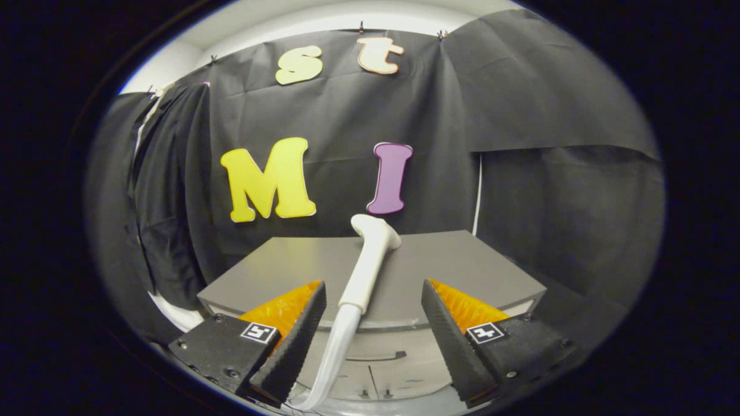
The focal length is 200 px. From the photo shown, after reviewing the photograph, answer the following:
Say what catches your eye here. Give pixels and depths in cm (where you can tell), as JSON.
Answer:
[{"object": "grey table", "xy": [469, 266], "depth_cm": 26.6}, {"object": "garment steamer", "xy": [367, 261], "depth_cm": 22.9}, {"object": "dark garment", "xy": [165, 199]}, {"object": "translucent ribbed hose", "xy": [332, 359]}]

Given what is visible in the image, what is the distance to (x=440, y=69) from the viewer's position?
1.799 feet

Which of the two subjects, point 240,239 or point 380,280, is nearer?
point 380,280

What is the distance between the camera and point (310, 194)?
2.138 feet

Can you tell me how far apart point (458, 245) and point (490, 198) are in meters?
0.362

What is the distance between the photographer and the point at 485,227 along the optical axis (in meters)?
0.618

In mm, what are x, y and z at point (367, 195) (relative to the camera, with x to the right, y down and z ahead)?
(-8, -49, 677)

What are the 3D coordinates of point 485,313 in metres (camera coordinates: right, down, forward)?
(0.066, 0.071, 0.082)

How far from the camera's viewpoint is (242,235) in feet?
2.116

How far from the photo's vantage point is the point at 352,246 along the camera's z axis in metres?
0.379

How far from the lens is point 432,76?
0.563 metres

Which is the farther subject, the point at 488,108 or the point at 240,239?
the point at 240,239

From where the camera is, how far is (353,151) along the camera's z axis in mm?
635

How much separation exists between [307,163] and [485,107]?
636mm

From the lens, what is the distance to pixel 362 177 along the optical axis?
2.166ft

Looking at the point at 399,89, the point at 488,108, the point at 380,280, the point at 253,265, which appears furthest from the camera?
the point at 399,89

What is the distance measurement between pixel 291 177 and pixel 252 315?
615 millimetres

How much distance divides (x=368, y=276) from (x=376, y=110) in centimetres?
62.0
